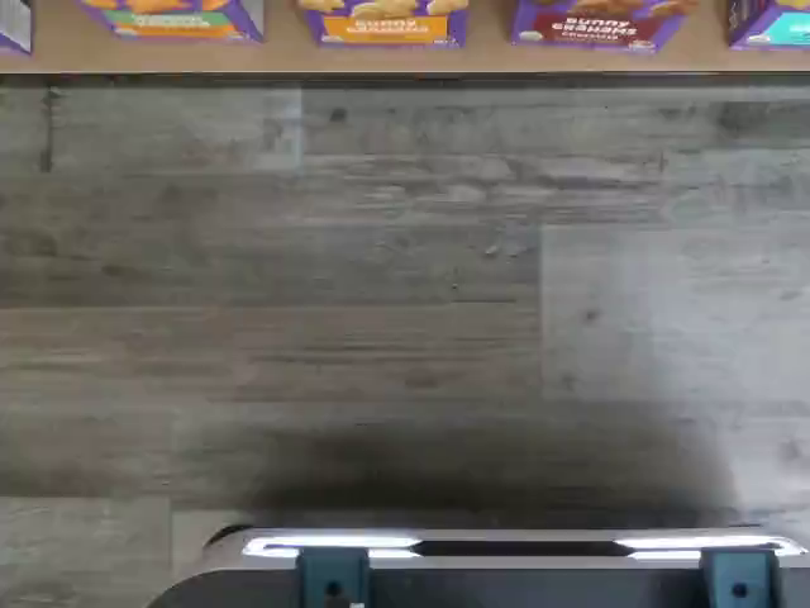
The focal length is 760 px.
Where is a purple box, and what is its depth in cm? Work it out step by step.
Position in the image: (595, 25)
Opposite edges: (511, 26), (679, 26)
Apparent size = 679 - 511 = 168 px
True size ≈ 14.0 cm
Depth = focal length · true size / apparent size = 760 · 14.0 / 168 = 63.3 cm
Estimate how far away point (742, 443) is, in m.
0.789
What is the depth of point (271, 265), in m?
0.798
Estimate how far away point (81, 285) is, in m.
0.803
